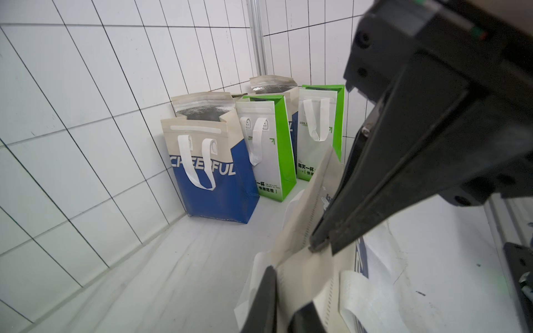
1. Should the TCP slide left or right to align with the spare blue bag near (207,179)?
Left
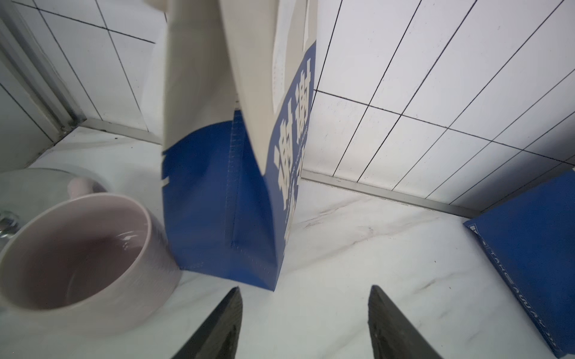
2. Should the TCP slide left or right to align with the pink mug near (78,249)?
Left
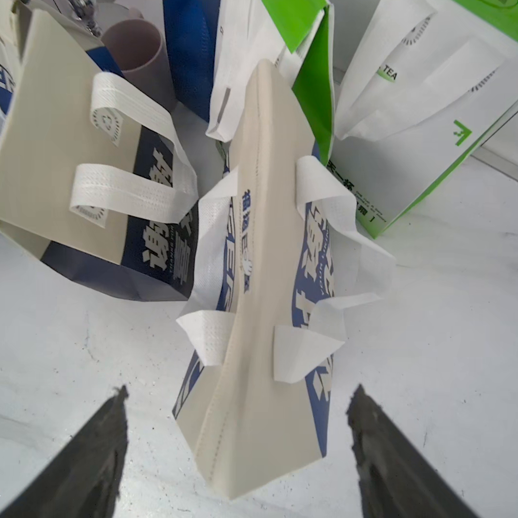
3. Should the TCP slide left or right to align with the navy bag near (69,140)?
Left
